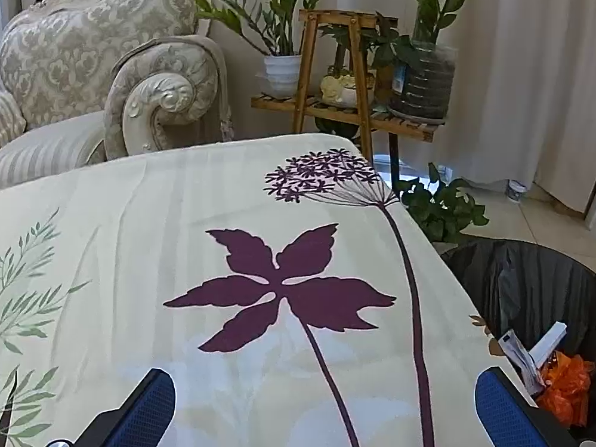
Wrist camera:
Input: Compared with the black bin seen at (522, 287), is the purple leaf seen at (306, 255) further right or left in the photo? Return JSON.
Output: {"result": "left"}
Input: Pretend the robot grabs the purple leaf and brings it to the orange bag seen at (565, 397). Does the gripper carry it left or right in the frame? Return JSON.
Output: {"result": "right"}
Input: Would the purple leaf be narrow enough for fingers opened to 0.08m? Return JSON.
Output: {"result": true}
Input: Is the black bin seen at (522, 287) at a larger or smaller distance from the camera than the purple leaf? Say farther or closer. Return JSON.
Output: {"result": "farther"}
